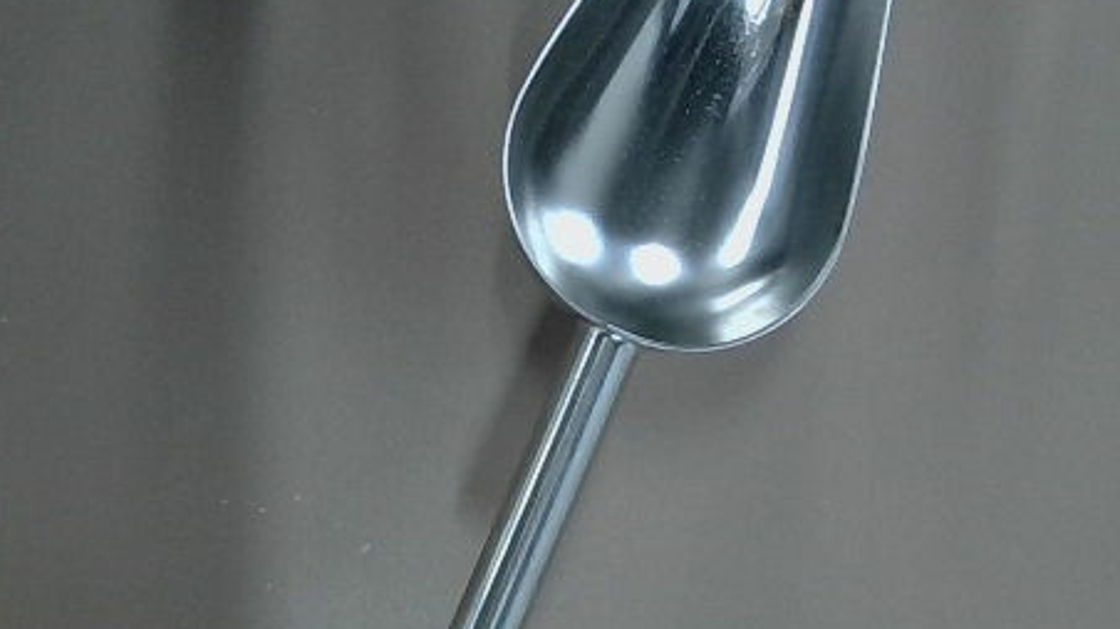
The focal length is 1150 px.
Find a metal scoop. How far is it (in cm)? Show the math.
Pixel: (692, 112)
Edge pixels: (516, 234), (781, 322)
Span in the image = √((781 − 516)² + (322 − 234)²) = 279 px
Physical span ≈ 7.6 cm
Depth = focal length × physical span / span in the image = 1150 × 7.6 / 279 = 31.3 cm
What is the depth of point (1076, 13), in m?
0.349
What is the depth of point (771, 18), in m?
0.323
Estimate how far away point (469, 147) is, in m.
0.342
